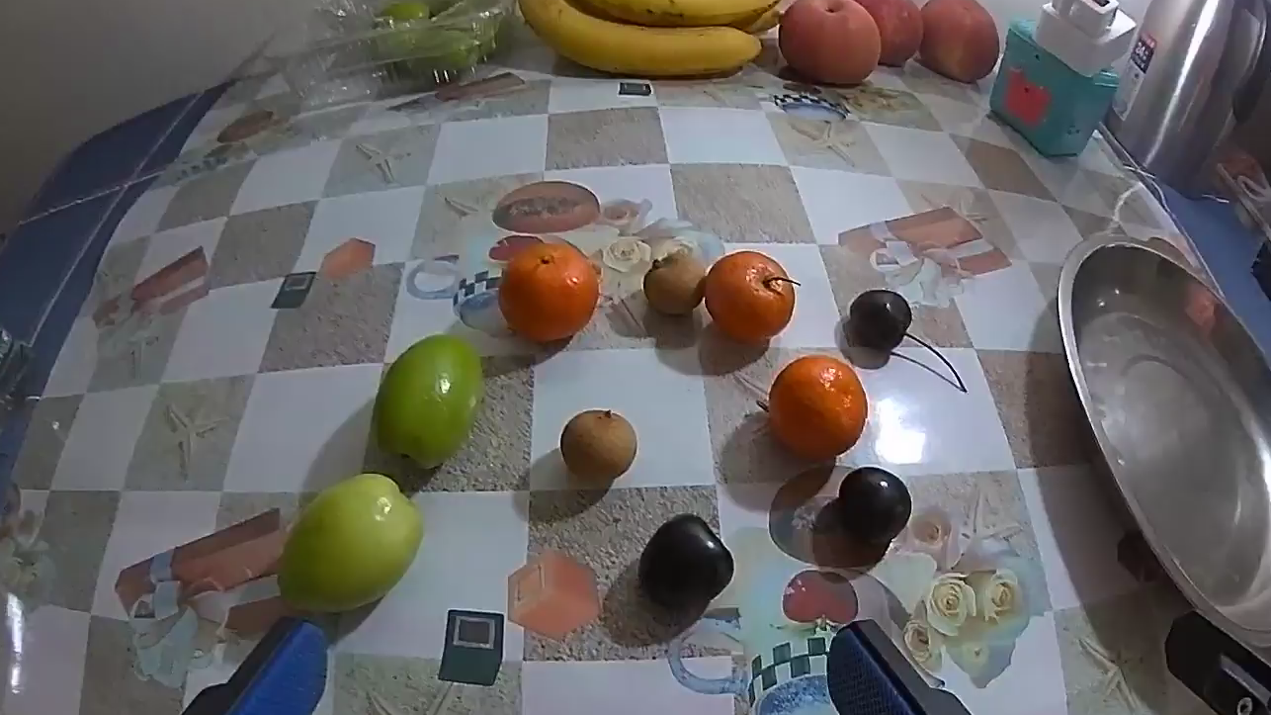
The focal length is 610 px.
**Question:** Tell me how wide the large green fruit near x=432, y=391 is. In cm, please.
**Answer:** Approx. 3.6 cm

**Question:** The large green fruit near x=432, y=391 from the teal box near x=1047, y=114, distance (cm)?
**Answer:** Approx. 45.5 cm

